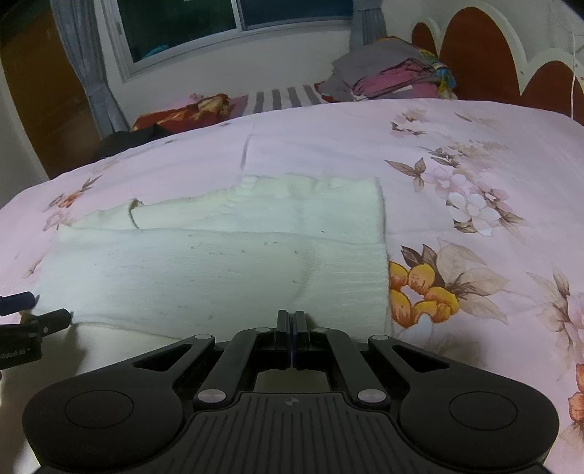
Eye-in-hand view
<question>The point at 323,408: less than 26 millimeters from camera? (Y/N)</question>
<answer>N</answer>
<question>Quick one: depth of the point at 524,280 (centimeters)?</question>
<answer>15.5</answer>
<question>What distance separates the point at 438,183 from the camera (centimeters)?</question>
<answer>24.8</answer>
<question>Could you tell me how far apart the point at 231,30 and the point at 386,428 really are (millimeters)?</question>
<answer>1950</answer>
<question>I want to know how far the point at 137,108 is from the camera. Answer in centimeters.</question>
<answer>149.6</answer>
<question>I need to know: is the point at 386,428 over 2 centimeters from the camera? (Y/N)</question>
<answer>Y</answer>
